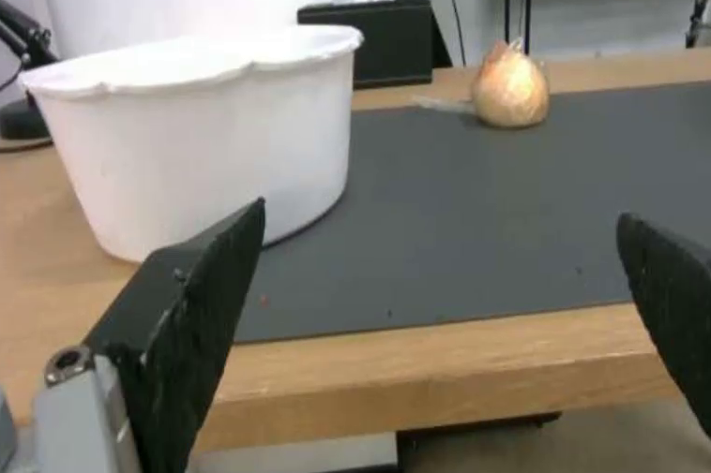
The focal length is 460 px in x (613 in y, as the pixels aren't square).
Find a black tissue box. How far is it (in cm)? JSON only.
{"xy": [393, 55], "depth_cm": 70.0}
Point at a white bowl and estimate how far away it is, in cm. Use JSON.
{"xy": [174, 133], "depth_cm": 25.8}
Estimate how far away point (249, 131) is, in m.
0.273
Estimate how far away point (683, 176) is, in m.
0.368
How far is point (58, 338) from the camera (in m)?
0.257
